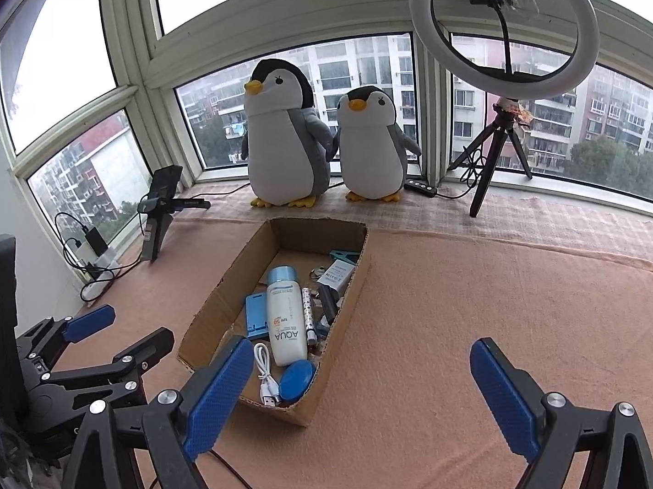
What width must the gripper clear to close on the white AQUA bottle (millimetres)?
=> 44 mm
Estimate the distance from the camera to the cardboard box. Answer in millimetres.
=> 437 mm
